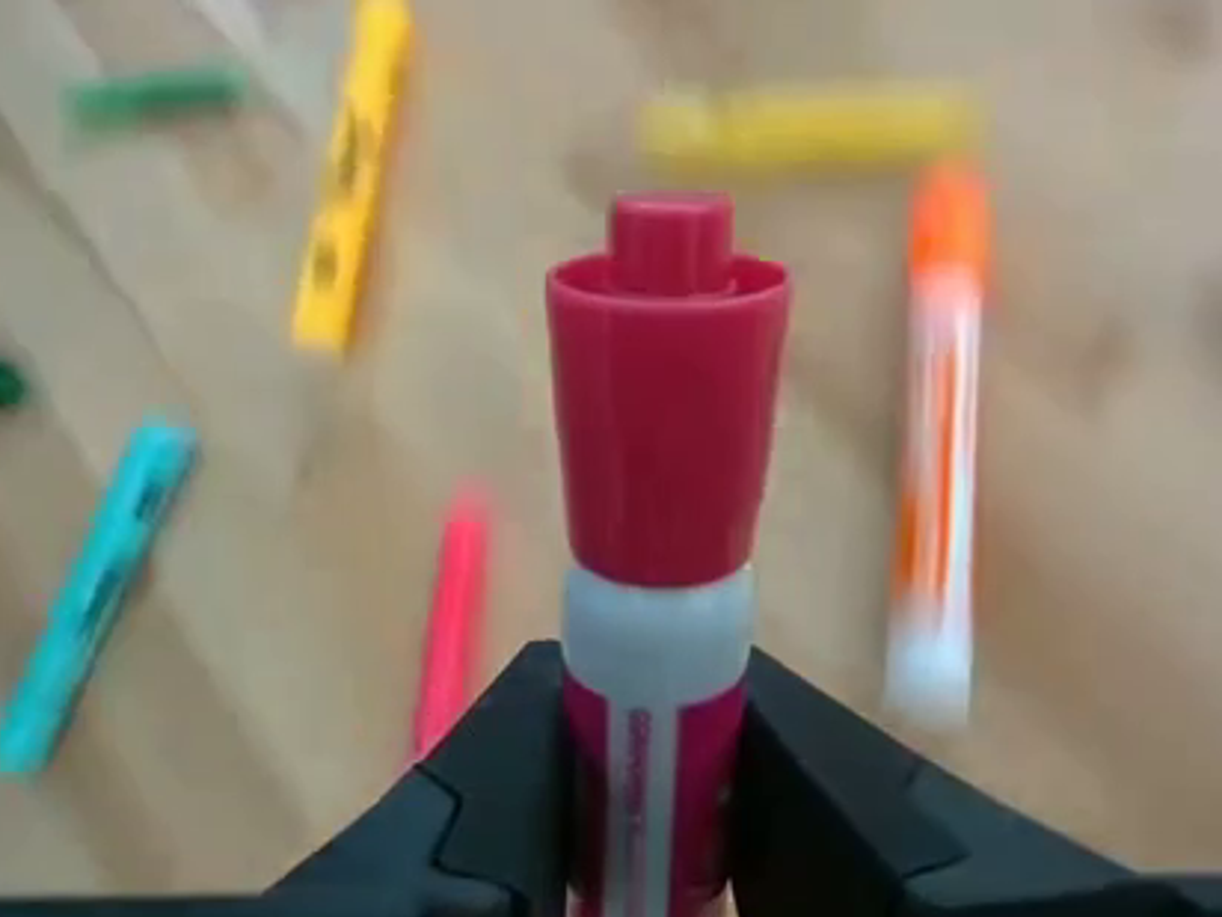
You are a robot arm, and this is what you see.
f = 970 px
How long is the yellow marker near (x=870, y=123)?
About 0.091 meters
Longest side of the red cap near (x=665, y=307) — how long?
About 0.029 meters
How wide is the red cap near (x=665, y=307), for grasping purposes?
About 0.017 meters
Depth of the red cap near (x=665, y=307) from the viewer?
About 0.067 meters
